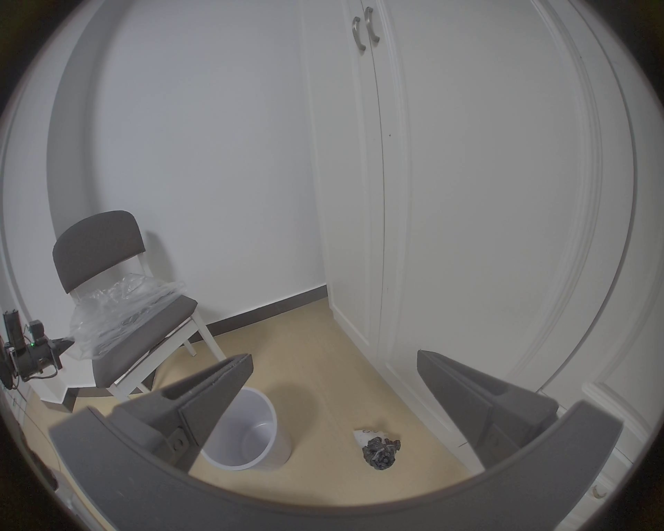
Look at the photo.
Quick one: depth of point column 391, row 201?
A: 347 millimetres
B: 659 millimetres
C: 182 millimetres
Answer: A
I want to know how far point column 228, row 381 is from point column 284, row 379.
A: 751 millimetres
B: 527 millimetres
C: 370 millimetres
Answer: A
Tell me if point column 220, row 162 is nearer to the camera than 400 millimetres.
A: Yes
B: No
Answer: B
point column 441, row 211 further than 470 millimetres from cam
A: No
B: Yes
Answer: A
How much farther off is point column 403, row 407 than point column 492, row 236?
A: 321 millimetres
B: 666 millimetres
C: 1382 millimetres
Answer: A
